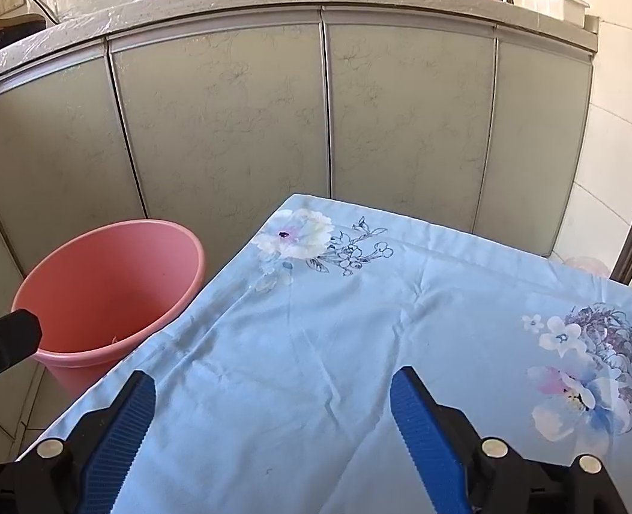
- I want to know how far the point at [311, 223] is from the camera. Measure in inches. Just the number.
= 15.6
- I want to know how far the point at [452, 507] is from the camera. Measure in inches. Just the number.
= 2.6
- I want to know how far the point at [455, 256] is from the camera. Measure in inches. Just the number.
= 13.7
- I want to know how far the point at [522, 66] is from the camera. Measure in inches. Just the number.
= 27.0
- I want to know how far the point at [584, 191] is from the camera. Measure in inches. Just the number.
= 34.3
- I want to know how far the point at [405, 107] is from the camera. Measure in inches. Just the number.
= 27.6
